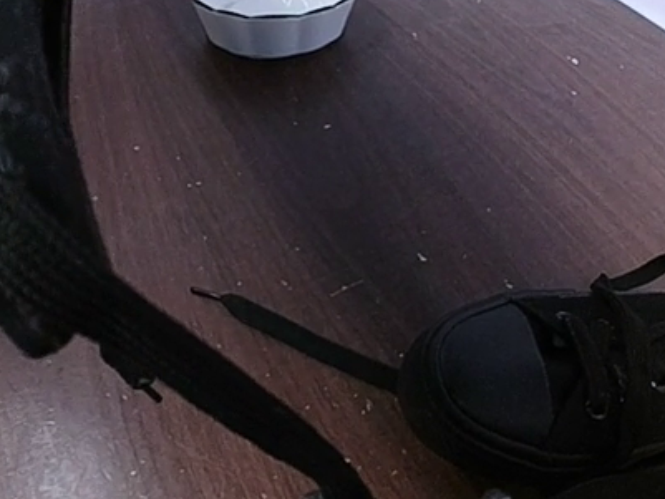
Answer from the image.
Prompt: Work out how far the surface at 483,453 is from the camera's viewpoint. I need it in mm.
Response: 189 mm.

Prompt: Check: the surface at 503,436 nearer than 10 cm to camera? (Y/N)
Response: N.

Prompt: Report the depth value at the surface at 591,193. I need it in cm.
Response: 32.7 cm.

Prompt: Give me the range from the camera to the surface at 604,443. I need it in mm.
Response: 187 mm.

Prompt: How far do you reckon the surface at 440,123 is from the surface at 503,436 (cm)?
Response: 23.8 cm.

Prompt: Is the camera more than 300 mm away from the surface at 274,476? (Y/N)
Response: N.

